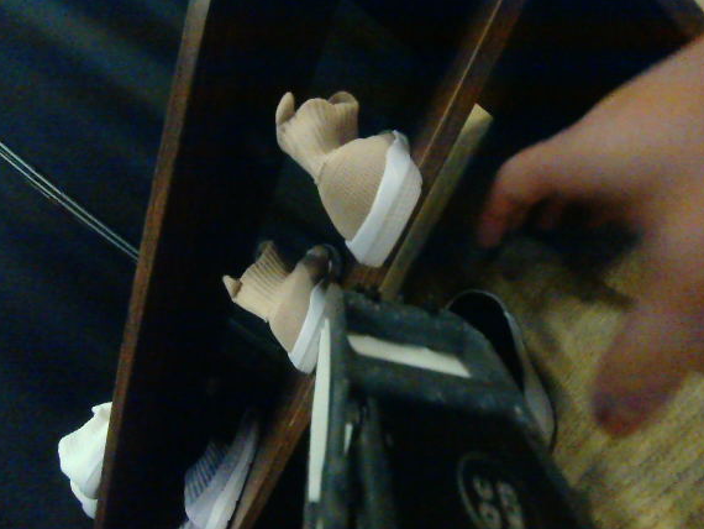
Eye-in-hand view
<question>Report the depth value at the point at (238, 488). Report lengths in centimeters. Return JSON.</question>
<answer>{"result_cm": 29.3}</answer>
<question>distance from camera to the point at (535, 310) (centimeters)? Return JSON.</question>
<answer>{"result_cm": 23.9}</answer>
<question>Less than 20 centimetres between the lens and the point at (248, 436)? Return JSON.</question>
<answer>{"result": false}</answer>
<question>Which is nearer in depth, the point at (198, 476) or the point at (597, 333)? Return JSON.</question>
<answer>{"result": "point at (597, 333)"}</answer>
